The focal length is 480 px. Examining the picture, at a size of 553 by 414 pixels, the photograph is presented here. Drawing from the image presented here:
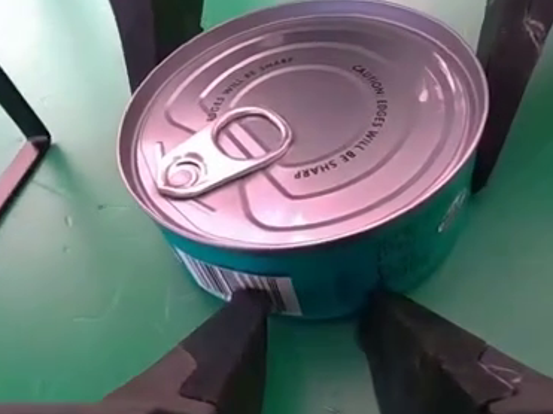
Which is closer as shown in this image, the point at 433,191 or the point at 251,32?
the point at 433,191

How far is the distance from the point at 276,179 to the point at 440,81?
0.136 ft

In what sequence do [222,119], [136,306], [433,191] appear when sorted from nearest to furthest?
1. [433,191]
2. [222,119]
3. [136,306]

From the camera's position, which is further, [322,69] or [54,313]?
[54,313]

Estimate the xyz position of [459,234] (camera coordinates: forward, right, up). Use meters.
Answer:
(0.131, 0.050, -0.008)

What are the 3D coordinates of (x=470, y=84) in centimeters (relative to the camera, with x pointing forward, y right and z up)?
(10.1, 4.0, 2.6)

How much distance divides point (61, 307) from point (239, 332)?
8.7cm

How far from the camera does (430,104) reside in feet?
0.332

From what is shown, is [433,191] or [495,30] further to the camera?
[495,30]

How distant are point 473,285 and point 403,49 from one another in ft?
0.197

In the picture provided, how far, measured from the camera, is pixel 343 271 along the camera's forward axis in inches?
3.77

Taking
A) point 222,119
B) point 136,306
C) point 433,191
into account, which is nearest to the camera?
point 433,191

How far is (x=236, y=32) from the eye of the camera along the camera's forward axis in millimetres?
123

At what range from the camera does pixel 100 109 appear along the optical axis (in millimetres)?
202

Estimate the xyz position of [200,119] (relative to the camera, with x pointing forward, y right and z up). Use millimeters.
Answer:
(113, -18, 20)

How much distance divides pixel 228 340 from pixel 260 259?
20 mm

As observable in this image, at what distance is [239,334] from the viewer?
78 mm

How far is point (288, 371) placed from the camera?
0.379ft

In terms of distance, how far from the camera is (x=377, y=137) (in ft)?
0.328

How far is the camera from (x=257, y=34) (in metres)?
0.122

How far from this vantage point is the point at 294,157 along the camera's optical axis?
0.333 feet

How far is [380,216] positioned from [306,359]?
47mm

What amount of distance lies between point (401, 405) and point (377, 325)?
0.017 meters
